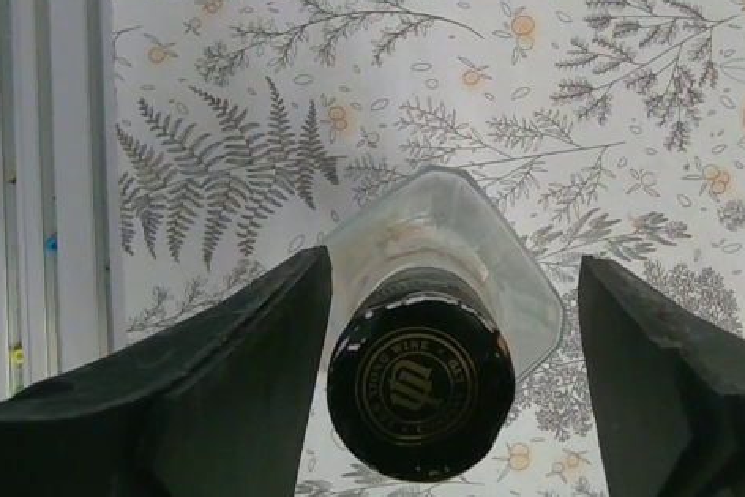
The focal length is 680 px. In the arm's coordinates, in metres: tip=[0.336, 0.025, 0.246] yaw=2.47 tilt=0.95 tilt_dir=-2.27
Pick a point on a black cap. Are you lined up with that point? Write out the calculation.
Black cap: at (422, 384)
Going straight down, the gripper lands at: (452, 274)
Error right in the image ≈ -0.007 m
Error up in the image ≈ -0.014 m
Image right, in the arm's axes = (cos(yaw), sin(yaw)) = (cos(2.47), sin(2.47)) = (-0.783, 0.622)
Image up, in the arm's axes = (-sin(yaw), cos(yaw)) = (-0.622, -0.783)
Move = error right · image right + error up · image up = -0.007 · (-0.783, 0.622) + (-0.014) · (-0.622, -0.783) = (0.014, 0.007) m
New position = tip + move = (0.336, 0.025) + (0.014, 0.007) = (0.350, 0.032) m
Length of the move = √(0.014² + 0.007²) = 0.016 m
Lined up (within 0.02 m)? 0.016 < 0.02, so yes
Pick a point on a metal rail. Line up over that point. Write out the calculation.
Metal rail: at (43, 87)
Going straight down, the gripper lands at: (452, 274)
Error right in the image ≈ -0.227 m
Error up in the image ≈ 0.093 m
Image right, in the arm's axes = (cos(yaw), sin(yaw)) = (cos(2.47), sin(2.47)) = (-0.783, 0.622)
Image up, in the arm's axes = (-sin(yaw), cos(yaw)) = (-0.622, -0.783)
Move = error right · image right + error up · image up = -0.227 · (-0.783, 0.622) + 0.093 · (-0.622, -0.783) = (0.120, -0.214) m
New position = tip + move = (0.336, 0.025) + (0.120, -0.214) = (0.456, -0.189) m
Length of the move = √(0.120² + (-0.214)²) = 0.245 m
Lined up already (within 0.02 m)? 0.245 ≥ 0.02, so no
